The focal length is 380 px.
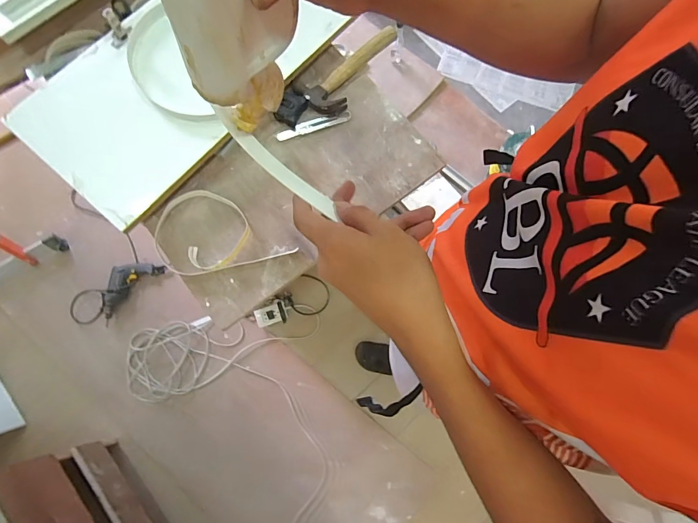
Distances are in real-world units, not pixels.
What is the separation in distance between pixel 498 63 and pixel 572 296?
26.8 centimetres

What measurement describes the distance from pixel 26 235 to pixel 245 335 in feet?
3.58

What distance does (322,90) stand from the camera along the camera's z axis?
0.85 m

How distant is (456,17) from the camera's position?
32.0cm

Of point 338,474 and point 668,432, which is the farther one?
point 338,474

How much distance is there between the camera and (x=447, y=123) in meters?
1.71

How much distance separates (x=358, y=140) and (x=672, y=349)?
75.4 cm

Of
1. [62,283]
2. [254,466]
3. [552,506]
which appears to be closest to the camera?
[552,506]

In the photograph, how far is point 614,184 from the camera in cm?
23.5

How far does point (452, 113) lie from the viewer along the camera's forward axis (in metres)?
1.72

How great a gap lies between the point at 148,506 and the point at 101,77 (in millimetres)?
1260

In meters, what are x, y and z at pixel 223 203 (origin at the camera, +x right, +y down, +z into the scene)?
(-0.270, -0.126, 0.810)

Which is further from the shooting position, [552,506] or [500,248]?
[500,248]

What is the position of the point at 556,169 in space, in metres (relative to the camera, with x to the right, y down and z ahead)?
(0.165, -0.073, 0.298)

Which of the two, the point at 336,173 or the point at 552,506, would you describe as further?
the point at 336,173

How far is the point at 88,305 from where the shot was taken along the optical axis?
4.916 feet

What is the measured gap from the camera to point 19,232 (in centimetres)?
162.0

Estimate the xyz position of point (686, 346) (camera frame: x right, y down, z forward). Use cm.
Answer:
(15.2, 3.8, 16.9)

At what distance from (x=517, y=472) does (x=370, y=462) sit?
4.052ft

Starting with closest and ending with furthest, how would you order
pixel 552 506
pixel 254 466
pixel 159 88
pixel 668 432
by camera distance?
pixel 668 432 → pixel 552 506 → pixel 159 88 → pixel 254 466

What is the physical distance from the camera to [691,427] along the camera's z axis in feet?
0.55

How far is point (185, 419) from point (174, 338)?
0.30m

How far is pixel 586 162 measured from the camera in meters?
0.26
